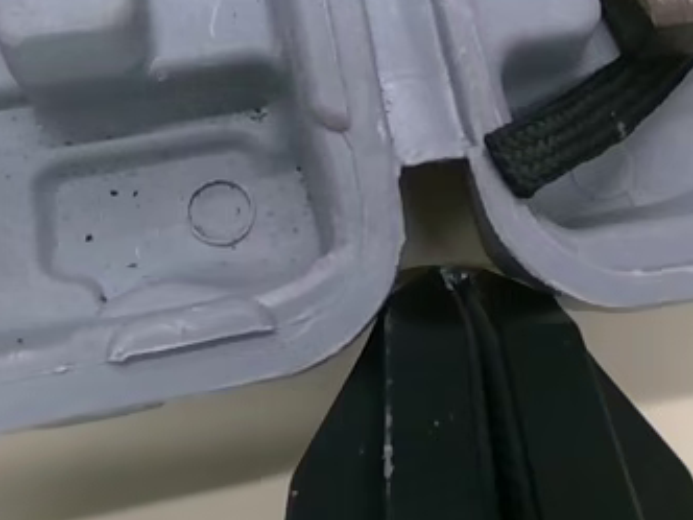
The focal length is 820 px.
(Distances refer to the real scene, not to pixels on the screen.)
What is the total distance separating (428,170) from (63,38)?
0.04 m

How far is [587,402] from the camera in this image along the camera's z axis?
0.07m

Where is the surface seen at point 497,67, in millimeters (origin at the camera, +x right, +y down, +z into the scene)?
(17, -21, 90)

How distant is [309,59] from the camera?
87 millimetres

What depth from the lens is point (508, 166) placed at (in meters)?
0.08

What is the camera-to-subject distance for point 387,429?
68mm

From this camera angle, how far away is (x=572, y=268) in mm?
83

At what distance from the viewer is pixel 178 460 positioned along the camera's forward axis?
0.10 metres

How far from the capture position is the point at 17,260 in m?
0.10

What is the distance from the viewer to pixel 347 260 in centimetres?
8.2

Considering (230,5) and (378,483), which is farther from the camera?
(230,5)

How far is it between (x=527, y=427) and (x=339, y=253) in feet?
0.09

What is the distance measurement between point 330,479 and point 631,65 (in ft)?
0.20

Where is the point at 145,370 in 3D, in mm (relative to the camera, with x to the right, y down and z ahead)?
(-19, 10, 79)

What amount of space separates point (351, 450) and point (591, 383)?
0.073ft

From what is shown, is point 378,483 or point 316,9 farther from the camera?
point 316,9

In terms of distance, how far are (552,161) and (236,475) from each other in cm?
5.2

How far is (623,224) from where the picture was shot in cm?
8.8

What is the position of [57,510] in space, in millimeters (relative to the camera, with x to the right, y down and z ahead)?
(-33, 29, 98)
